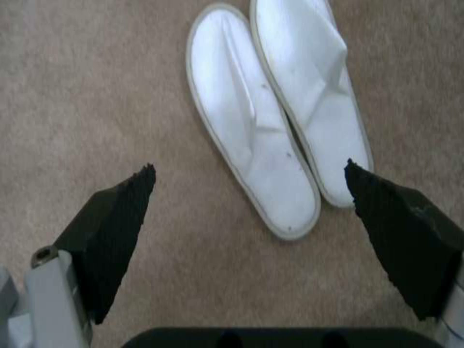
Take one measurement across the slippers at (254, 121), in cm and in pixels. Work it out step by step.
Actual span ~ 10.1 cm
Opposite edges: (212, 139), (281, 110)
Apparent span = sqrt((281 - 212)**2 + (139 - 110)**2) = 75 px
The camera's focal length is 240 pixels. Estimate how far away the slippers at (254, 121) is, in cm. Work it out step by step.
Distance = focal length * actual span / apparent span = 240 * 10.1 / 75 = 32.3 cm
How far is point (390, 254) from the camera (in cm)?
9.3
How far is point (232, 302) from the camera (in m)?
0.35
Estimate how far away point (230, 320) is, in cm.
35.6
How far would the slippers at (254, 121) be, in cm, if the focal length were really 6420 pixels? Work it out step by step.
Distance = focal length * actual span / apparent span = 6420 * 10.1 / 75 = 864.6 cm
